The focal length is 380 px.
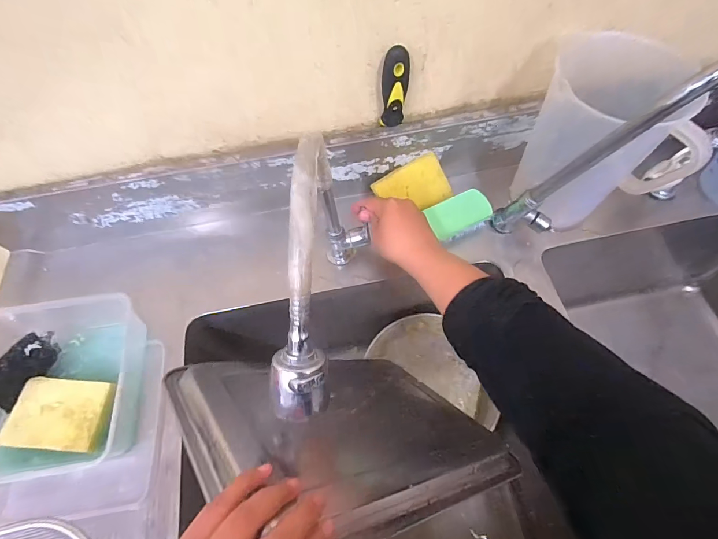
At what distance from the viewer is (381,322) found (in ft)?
2.218

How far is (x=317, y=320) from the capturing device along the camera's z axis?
0.656 m

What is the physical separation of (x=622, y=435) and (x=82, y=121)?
24.59 inches

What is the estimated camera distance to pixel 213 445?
314mm

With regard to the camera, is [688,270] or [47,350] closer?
[47,350]

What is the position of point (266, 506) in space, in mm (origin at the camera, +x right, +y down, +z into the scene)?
(-60, 154, 248)

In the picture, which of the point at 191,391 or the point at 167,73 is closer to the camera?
the point at 191,391

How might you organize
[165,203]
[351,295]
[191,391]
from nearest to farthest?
[191,391] < [165,203] < [351,295]

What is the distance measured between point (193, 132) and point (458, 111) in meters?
0.355

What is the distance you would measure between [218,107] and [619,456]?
0.517 meters

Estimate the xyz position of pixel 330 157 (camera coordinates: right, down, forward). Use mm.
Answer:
(-38, -154, 523)

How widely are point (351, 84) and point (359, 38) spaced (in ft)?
0.180

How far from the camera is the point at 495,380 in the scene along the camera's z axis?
0.342 metres

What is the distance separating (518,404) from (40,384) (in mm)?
532

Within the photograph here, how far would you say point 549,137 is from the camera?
462 millimetres

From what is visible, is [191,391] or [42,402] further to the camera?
[42,402]

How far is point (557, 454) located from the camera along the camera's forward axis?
0.296 m

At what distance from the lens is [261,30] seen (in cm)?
40.1

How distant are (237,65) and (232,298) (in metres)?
0.316

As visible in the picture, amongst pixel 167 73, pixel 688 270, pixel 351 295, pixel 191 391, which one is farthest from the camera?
pixel 688 270

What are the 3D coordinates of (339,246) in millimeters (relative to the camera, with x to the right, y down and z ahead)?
(-28, -33, 537)

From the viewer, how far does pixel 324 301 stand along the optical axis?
657 millimetres

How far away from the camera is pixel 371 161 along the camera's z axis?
547mm
